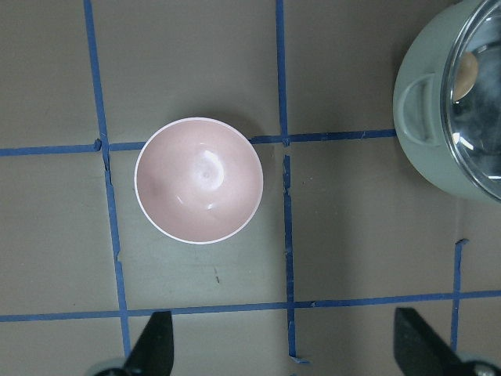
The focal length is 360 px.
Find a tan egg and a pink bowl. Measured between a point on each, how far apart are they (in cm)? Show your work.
Tan egg: pixel (468, 66), depth ≈ 39.5 cm
Pink bowl: pixel (199, 172), depth ≈ 47.9 cm
Gap in the image plane ≈ 32.8 cm
Depth gap = 47.9 - 39.5 = 8.4 cm
Straight-line distance = sqrt(gap in the image plane^2 + depth gap^2) = sqrt(32.8^2 + 8.4^2) = 33.9 cm
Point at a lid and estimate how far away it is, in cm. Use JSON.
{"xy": [470, 103], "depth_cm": 43.9}
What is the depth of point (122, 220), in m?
0.494
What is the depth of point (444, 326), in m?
0.527
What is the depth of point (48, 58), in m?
0.458
